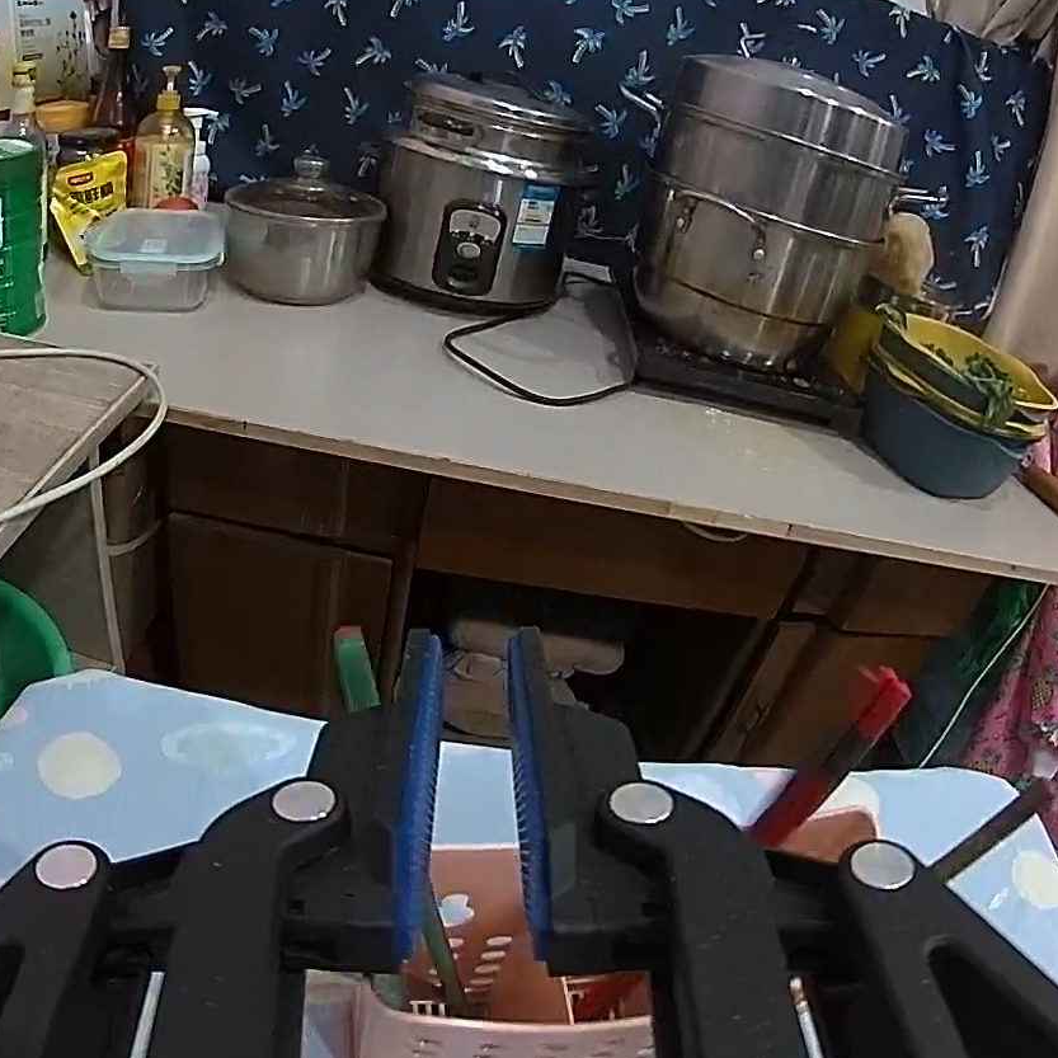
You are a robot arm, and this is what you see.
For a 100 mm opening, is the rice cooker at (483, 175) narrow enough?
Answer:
No
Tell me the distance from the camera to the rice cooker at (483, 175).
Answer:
About 828 mm
